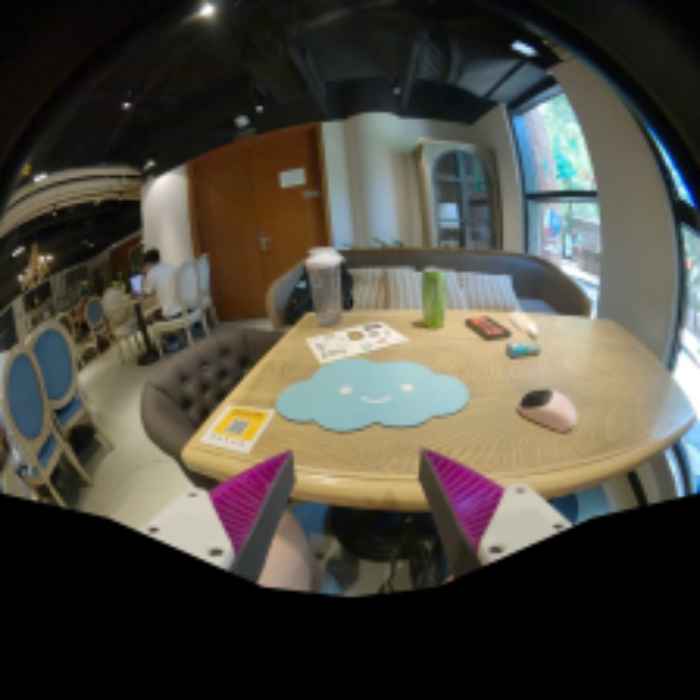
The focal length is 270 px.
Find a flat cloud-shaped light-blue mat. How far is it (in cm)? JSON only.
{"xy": [373, 395], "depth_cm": 44.9}
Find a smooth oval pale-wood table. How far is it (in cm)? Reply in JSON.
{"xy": [470, 439], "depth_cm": 33.0}
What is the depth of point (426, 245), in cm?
271.2
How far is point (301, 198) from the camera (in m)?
2.892
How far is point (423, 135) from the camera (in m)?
2.372
